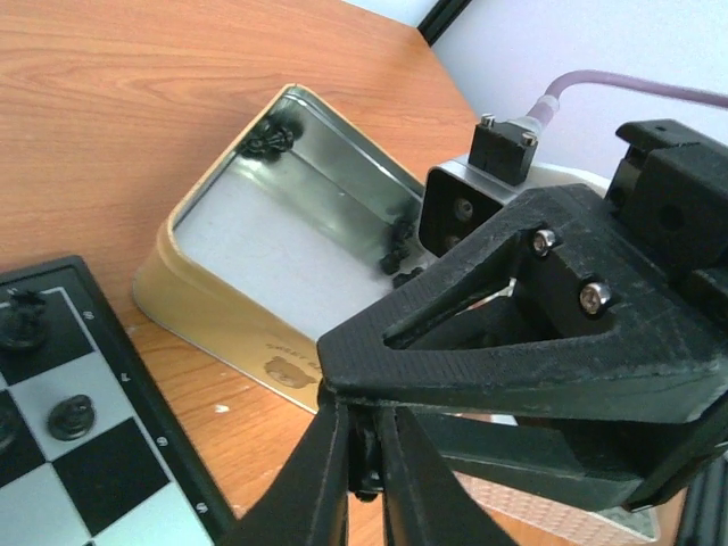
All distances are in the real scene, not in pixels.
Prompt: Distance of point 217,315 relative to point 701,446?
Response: 18.0 cm

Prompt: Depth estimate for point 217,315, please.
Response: 20.7 cm

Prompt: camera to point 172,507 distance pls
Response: 17.5 cm

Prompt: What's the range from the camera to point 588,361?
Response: 8.7 cm

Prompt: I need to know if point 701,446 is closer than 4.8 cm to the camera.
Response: No

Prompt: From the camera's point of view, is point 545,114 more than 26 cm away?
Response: No

